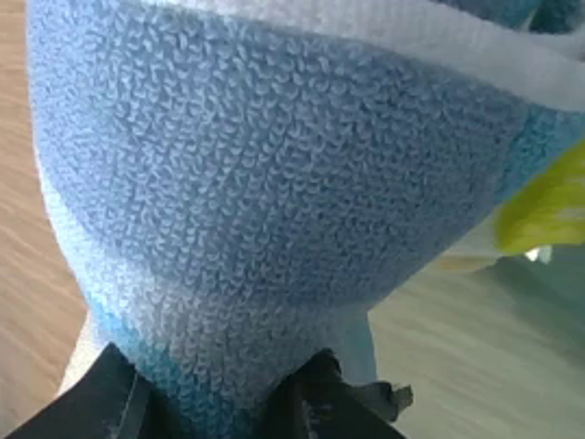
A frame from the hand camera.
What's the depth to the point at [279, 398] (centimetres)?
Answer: 10.7 cm.
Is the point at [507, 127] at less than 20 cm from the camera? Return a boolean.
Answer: True
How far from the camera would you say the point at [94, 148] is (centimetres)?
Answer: 9.3 cm.
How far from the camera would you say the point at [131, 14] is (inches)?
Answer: 3.2 in.
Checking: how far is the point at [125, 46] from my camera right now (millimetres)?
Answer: 85 mm.
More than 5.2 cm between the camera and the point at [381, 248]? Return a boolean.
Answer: True
